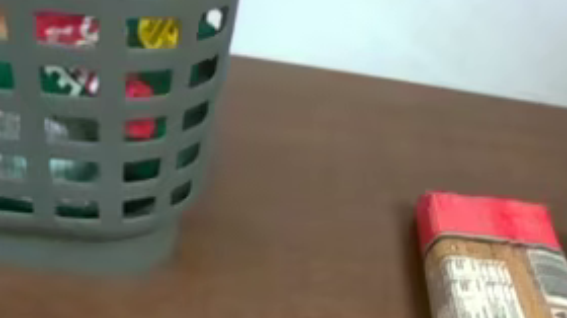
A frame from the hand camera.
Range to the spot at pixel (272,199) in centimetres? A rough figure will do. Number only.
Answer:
43
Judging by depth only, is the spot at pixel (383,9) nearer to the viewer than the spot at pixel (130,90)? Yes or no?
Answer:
no
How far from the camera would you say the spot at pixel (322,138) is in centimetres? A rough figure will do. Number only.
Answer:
50
